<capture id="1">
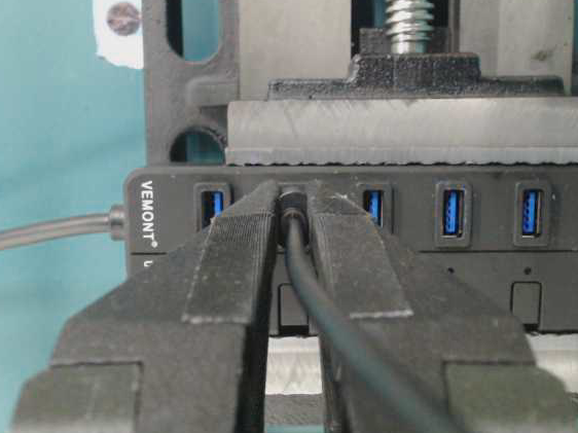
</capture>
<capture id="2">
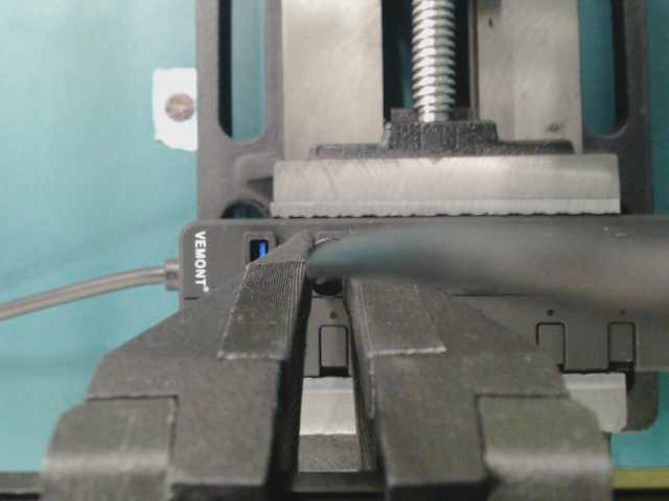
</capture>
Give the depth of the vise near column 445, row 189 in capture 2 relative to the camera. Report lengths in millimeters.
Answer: roughly 194 mm
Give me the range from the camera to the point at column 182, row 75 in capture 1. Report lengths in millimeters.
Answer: roughly 211 mm
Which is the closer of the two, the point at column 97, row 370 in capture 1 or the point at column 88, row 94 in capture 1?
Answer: the point at column 97, row 370 in capture 1
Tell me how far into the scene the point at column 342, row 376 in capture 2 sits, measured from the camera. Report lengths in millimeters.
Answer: roughly 194 mm
